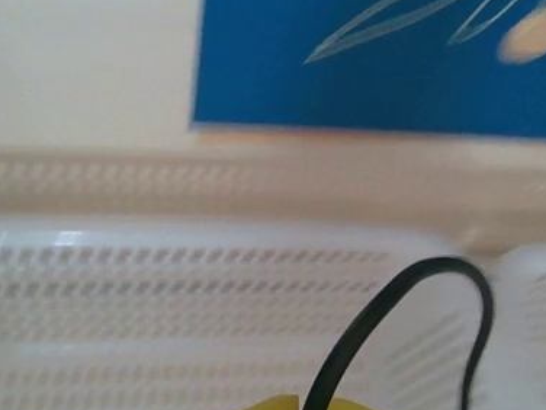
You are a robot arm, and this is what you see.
In this image, the depth of point (x=230, y=149) is roughly 15 in.
The range from the camera to point (x=259, y=338) is 16 in.
A straight line from point (x=230, y=149) to point (x=395, y=117) would be 4 in long.
In this image, the depth of point (x=253, y=106) is roughly 13 in.
For point (x=430, y=227) versus point (x=330, y=121), closer to the camera is point (x=330, y=121).
The range from the camera to point (x=395, y=117) is 14 in.
The 3D distance between point (x=32, y=307) and point (x=430, y=227) comes to 12 in.
The distance between the lens and point (x=32, y=307) is 14 in.
